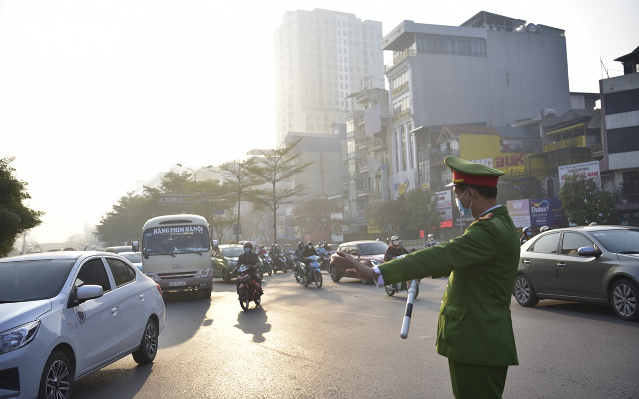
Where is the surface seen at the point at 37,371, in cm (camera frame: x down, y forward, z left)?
(148, 451, 243)

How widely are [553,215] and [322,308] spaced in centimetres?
3475

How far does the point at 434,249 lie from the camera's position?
2.59 metres

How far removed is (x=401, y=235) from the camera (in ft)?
194

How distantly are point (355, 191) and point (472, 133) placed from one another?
80.4ft

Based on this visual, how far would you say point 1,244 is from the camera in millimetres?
24766

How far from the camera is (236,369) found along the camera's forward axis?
659cm

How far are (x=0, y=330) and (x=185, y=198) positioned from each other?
2029 inches

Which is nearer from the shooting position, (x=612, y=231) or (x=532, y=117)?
(x=612, y=231)

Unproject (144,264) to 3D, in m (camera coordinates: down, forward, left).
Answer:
(1.98, 16.05, 5.35)

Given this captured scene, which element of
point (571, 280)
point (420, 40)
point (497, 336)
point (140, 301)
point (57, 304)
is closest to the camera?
point (497, 336)

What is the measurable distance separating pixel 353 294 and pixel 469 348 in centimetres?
1342

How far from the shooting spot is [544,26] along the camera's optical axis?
68250 millimetres

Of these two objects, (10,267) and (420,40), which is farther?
(420,40)

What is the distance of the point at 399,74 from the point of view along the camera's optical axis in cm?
6297

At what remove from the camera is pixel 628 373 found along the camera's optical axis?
5555mm

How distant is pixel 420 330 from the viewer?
29.2ft

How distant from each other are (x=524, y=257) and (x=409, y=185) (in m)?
49.7

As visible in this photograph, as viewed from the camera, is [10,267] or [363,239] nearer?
[10,267]

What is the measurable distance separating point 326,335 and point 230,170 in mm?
41772

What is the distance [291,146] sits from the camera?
47.3 metres

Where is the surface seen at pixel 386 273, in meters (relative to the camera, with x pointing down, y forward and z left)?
(0.35, 2.51, -0.32)

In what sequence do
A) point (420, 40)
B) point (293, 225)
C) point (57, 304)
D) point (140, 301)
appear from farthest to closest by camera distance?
point (293, 225), point (420, 40), point (140, 301), point (57, 304)
